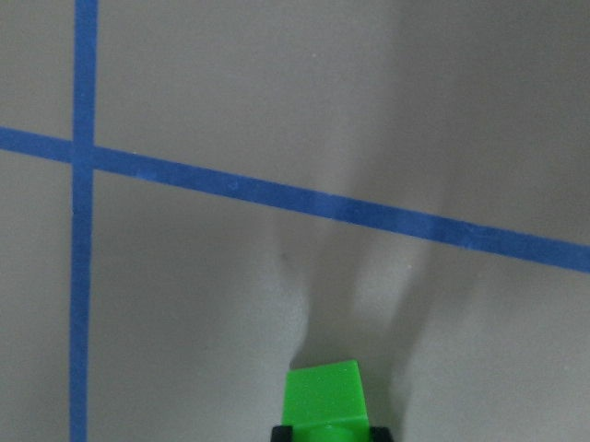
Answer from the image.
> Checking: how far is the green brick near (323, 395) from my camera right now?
The green brick near (323, 395) has a depth from the camera of 16.2 cm.
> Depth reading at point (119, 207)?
The picture puts point (119, 207) at a depth of 18.5 cm.
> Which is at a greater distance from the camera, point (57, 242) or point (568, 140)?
From the camera's viewpoint, the farther of point (57, 242) and point (568, 140) is point (57, 242).
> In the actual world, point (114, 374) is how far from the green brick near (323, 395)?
The straight-line distance between point (114, 374) and the green brick near (323, 395) is 11.1 cm.
